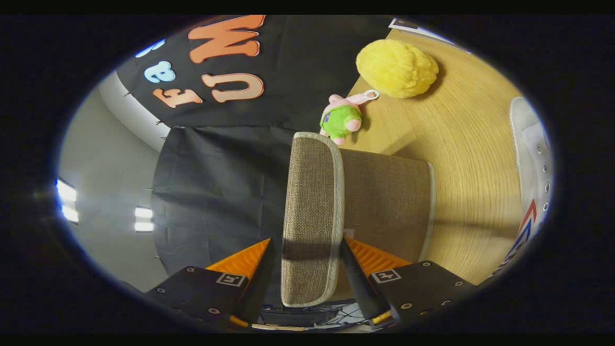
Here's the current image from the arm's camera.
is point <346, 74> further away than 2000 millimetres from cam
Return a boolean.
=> false
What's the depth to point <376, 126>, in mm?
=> about 380 millimetres
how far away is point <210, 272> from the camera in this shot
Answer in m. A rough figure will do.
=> about 0.07 metres
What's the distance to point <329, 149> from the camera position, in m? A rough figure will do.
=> about 0.15 metres
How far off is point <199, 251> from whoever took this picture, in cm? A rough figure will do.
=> about 78 centimetres
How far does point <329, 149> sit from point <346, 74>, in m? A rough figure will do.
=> about 0.72 metres
